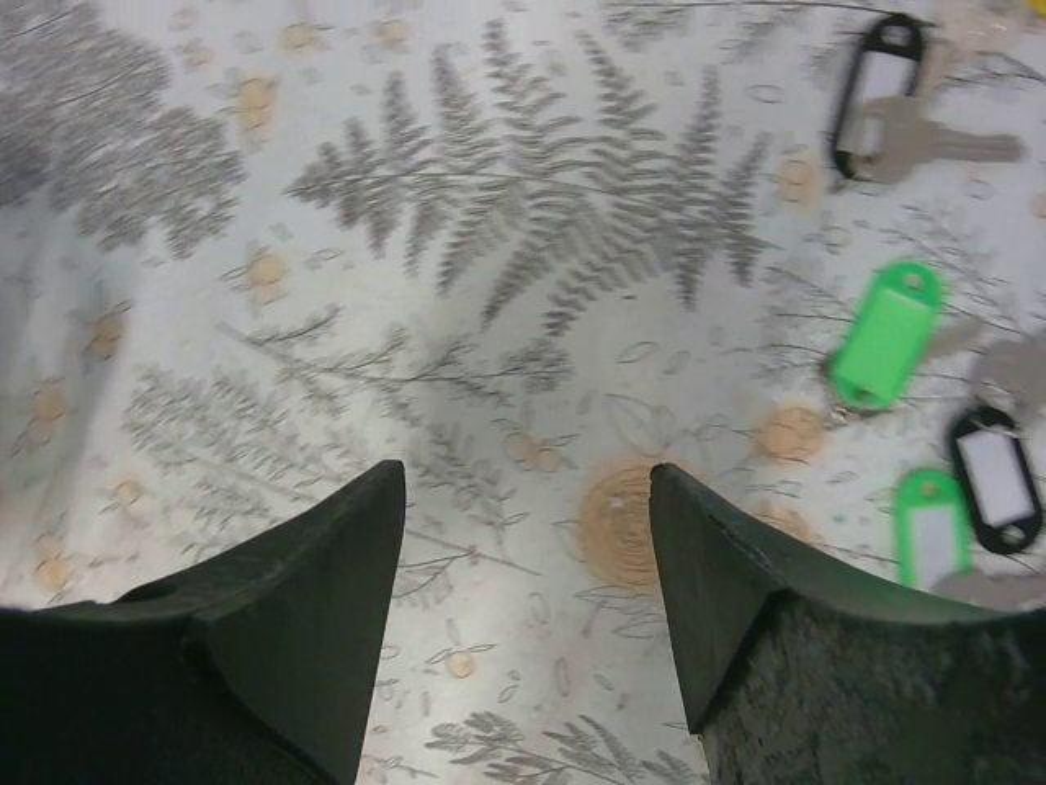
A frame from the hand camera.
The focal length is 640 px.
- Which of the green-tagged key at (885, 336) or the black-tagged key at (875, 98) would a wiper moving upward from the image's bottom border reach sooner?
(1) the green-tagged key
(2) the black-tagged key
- (1)
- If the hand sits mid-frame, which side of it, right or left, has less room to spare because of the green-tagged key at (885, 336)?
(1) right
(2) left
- (1)
